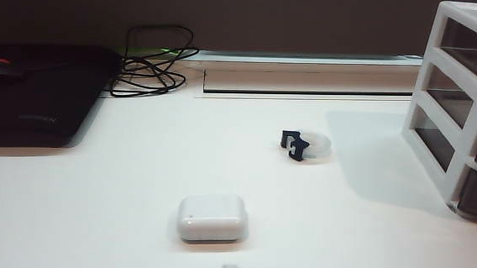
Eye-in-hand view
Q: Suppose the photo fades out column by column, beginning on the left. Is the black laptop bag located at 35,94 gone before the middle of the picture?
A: yes
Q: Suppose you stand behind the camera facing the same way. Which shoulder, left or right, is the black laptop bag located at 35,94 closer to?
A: left
